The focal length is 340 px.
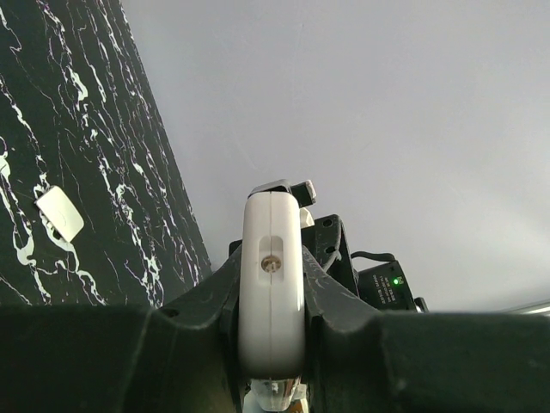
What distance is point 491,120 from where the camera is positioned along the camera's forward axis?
72.6 cm

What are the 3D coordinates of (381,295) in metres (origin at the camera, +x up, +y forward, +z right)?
(-0.081, 0.317, 0.100)

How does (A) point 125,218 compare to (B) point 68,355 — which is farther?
(A) point 125,218

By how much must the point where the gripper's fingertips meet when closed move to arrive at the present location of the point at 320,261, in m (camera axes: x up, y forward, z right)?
(-0.018, 0.096, 0.035)

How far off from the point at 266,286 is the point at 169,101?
726 millimetres

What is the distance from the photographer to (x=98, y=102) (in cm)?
45.3

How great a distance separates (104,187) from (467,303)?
83.1cm

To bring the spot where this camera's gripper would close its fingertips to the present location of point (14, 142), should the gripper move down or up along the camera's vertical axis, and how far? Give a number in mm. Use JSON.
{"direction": "up", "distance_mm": 79}

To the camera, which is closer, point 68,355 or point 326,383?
point 68,355

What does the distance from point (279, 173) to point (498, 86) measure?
0.506 meters

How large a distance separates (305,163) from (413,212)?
27.5 cm

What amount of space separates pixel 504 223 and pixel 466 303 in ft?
0.698

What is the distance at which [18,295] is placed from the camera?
25.8 centimetres

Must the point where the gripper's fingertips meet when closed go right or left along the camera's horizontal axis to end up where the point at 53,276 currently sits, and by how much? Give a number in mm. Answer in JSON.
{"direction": "left", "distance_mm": 197}

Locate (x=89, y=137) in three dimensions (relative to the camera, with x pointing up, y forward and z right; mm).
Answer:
(90, 412, -231)

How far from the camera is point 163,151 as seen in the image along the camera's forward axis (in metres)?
0.642

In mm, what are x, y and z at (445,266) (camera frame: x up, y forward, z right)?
(-135, 797, 405)

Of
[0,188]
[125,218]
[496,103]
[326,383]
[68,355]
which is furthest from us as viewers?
[496,103]

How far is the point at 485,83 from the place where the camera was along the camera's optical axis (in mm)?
710

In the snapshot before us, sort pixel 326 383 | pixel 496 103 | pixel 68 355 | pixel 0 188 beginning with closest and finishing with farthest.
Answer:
pixel 68 355, pixel 326 383, pixel 0 188, pixel 496 103

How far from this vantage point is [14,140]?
0.969 ft

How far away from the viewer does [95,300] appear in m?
0.342

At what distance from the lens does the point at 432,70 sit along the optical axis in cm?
71.0

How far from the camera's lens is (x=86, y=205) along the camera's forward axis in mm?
370

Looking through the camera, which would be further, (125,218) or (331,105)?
(331,105)

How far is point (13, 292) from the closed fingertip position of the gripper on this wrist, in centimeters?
23.0

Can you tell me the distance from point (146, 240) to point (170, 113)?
0.351 m
